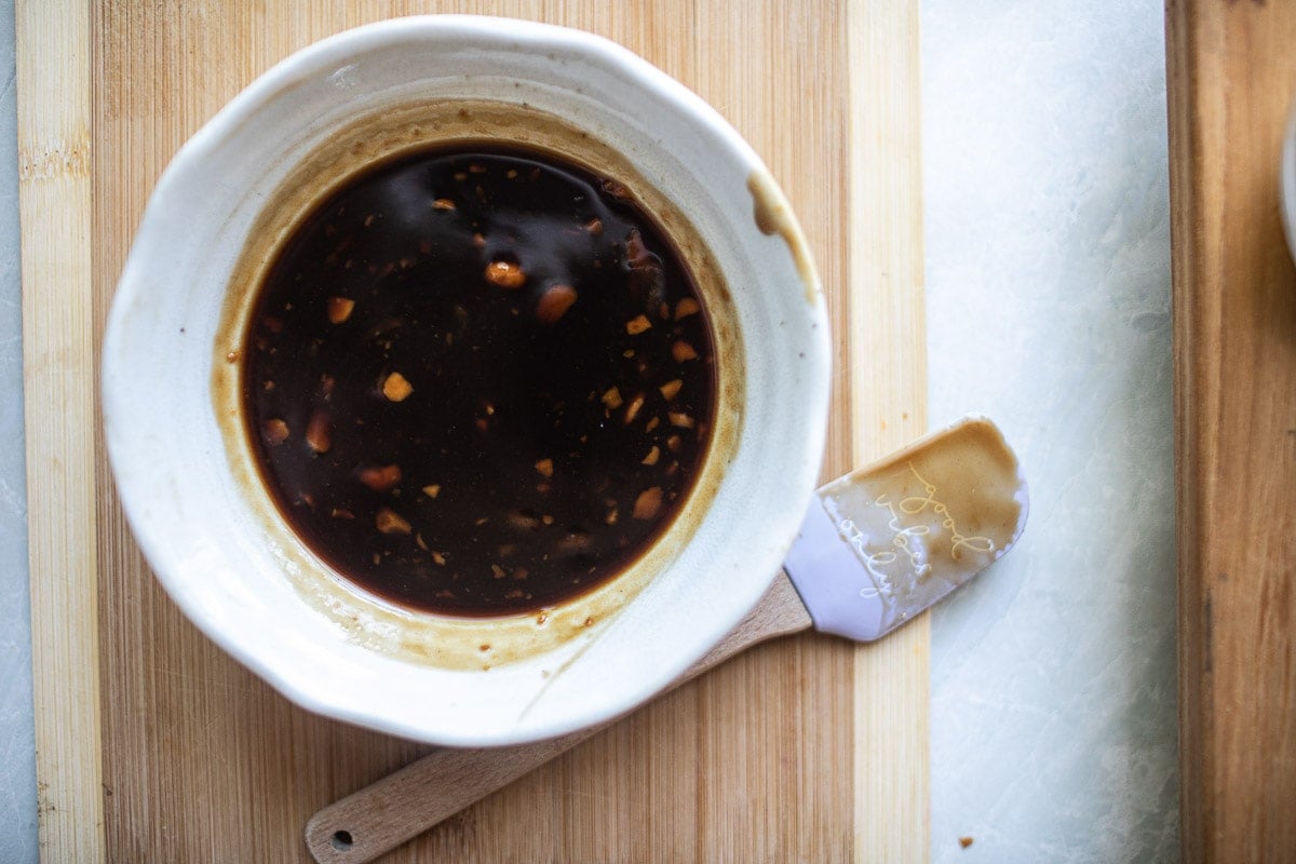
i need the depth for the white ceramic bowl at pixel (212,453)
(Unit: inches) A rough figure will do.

~10 inches.

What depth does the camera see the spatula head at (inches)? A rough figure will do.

~10 inches.

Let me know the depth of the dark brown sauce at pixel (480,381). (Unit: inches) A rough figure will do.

~10 inches.

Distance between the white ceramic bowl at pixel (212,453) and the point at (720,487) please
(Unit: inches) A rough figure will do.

~5 inches.

